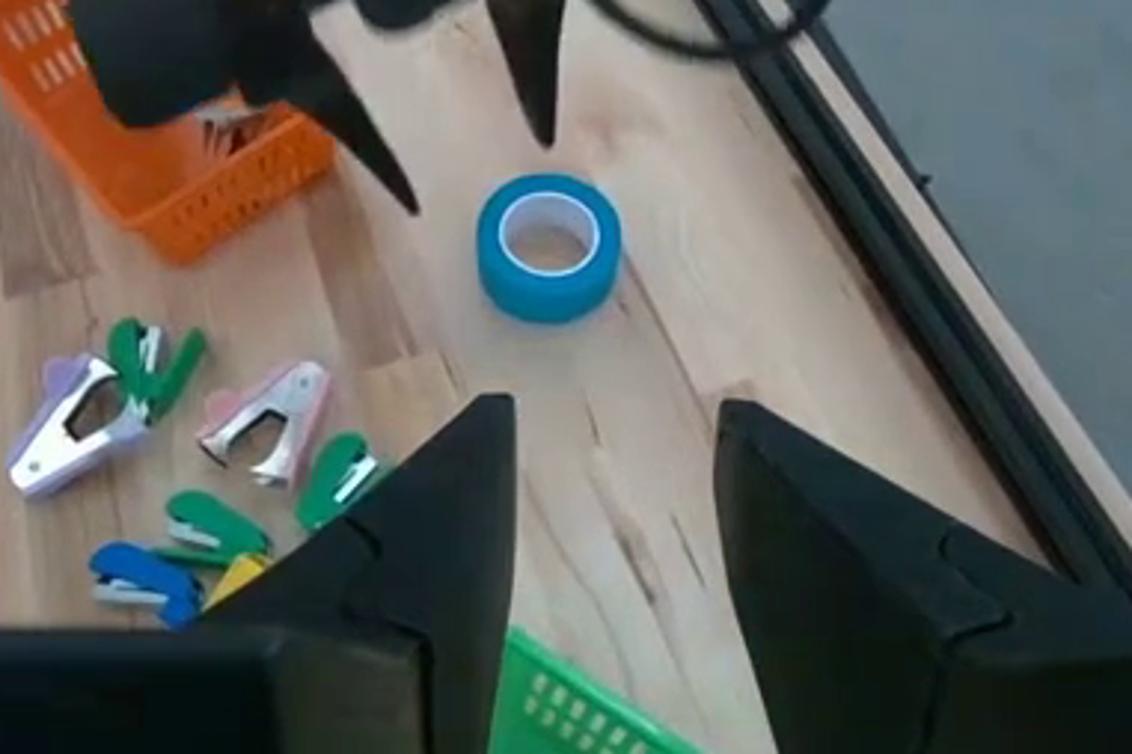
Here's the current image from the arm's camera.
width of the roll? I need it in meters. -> 0.060 metres
